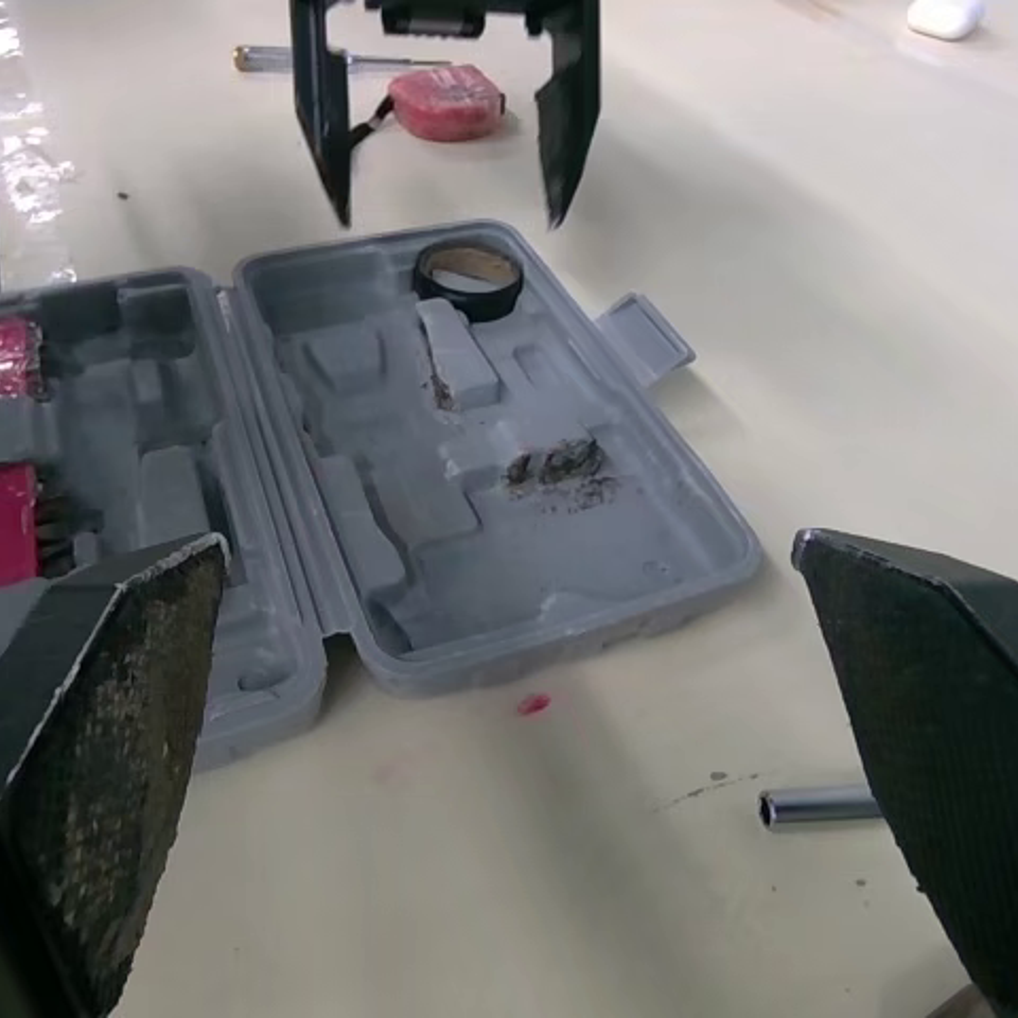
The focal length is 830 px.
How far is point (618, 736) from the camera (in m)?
0.22
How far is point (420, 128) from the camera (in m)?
0.45
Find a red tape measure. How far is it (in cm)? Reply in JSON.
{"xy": [446, 102], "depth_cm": 44.3}
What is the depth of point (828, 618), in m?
0.10
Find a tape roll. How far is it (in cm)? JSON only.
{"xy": [471, 300], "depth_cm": 32.0}
